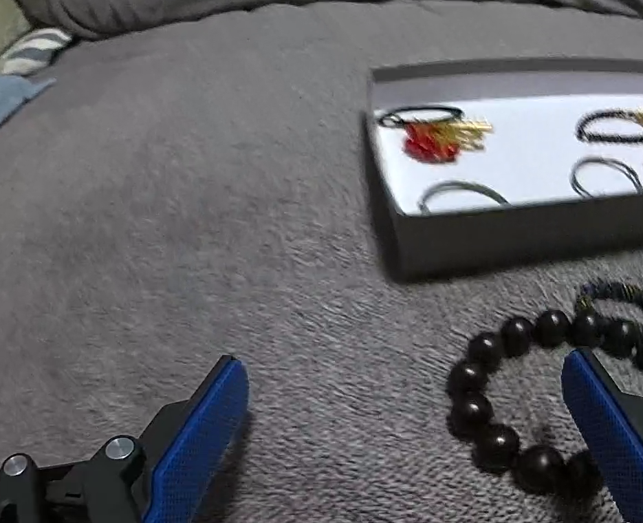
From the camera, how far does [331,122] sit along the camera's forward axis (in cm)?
30.3

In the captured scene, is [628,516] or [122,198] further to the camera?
[122,198]

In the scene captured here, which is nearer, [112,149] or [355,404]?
[355,404]

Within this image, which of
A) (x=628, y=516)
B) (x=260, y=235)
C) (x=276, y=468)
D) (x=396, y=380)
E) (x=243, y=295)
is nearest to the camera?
(x=628, y=516)

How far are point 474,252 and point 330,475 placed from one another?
0.357 ft

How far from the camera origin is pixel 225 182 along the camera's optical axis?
0.263 metres

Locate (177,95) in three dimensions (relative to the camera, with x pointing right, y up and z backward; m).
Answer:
(-0.156, 0.168, -0.402)

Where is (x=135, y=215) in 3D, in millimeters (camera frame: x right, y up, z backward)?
(-120, 28, -253)

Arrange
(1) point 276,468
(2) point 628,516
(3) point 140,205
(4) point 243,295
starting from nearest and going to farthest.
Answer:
(2) point 628,516, (1) point 276,468, (4) point 243,295, (3) point 140,205

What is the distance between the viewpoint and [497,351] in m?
0.139

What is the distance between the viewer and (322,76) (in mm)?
382

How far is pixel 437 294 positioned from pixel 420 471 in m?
0.080

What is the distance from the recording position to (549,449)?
0.102 metres

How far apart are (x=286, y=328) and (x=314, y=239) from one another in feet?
0.183

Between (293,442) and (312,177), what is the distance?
0.534ft

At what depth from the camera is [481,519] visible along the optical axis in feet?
0.327

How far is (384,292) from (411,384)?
0.047m

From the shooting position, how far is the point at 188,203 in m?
0.252

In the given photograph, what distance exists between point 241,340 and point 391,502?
8.8cm

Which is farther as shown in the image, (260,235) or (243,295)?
(260,235)

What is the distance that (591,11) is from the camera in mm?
566

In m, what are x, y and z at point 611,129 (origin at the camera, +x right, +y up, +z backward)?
(0.214, 0.100, -0.252)

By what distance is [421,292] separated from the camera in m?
0.177
